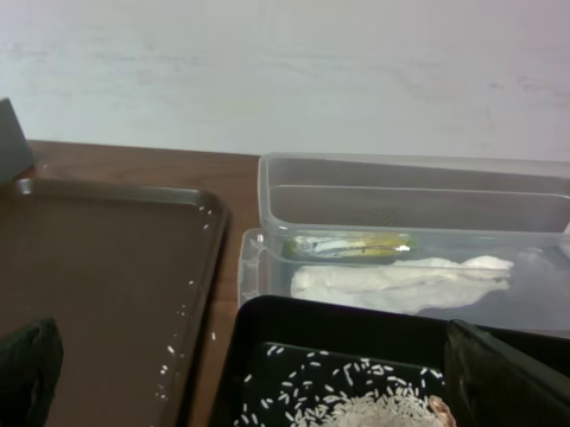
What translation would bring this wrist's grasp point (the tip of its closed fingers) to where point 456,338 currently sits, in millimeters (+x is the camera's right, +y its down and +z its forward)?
(50, -5, 0)

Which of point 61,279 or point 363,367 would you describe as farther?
point 61,279

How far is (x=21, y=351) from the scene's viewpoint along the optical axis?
2.97 inches

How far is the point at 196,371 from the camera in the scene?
0.885 feet

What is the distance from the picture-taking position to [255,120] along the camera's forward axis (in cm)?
58.5

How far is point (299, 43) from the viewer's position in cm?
53.1

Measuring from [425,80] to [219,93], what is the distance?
29.2 cm

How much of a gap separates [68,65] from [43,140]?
13.8 centimetres

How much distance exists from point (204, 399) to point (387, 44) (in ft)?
1.60

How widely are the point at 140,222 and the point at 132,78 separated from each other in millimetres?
259

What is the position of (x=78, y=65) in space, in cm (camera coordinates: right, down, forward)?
(-30.8, -22.2, 54.4)

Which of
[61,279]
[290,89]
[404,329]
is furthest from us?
[290,89]

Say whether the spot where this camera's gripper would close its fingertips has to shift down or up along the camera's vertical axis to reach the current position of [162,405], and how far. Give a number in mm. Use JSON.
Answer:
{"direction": "down", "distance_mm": 91}

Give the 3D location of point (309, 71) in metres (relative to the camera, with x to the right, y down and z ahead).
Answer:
(0.033, -0.201, 0.550)

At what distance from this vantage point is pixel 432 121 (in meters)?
0.58

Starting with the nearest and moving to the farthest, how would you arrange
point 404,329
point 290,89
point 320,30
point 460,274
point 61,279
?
point 404,329 < point 61,279 < point 460,274 < point 320,30 < point 290,89

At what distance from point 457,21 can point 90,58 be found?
509 mm

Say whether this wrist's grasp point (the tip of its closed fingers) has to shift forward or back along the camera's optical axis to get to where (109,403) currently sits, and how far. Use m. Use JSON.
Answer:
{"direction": "forward", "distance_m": 0.145}

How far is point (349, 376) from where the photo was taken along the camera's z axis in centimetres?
28.1

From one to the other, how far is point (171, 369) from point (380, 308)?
0.557ft

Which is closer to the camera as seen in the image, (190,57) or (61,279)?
(61,279)

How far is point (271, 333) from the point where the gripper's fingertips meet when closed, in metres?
0.21

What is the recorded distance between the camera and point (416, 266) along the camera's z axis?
1.193 ft

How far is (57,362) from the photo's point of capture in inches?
3.56

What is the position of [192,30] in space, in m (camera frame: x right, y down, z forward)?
(-0.128, -0.255, 0.522)

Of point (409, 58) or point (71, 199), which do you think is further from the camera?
point (409, 58)

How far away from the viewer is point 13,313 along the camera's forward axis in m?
0.29
